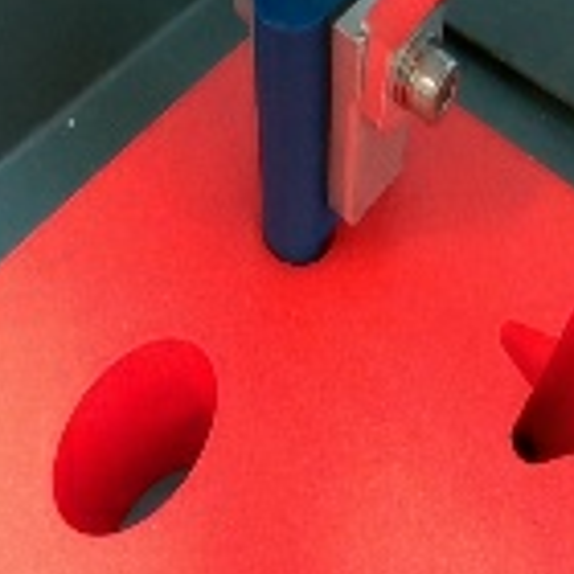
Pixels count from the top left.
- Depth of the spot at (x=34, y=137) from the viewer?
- About 23.7 cm.
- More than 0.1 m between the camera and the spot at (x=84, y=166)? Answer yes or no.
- yes
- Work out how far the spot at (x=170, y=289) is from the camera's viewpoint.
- Its depth is about 14.6 cm.
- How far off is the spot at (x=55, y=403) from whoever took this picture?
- Roughly 13.2 cm.
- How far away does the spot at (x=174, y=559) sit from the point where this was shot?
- I'd estimate 11.9 cm.
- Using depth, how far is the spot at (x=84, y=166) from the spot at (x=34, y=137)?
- Around 2.3 cm, point to point.
